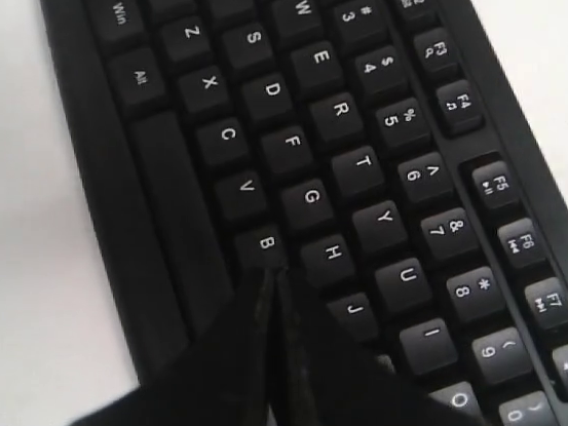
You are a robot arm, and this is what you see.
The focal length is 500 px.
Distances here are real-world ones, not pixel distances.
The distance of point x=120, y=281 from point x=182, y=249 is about 2.4 cm.
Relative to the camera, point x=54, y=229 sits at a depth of 17.7 cm.
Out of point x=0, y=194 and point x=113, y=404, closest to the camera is point x=113, y=404.
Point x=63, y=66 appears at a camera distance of 17.3 cm.
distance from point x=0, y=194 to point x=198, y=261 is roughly 7.9 cm
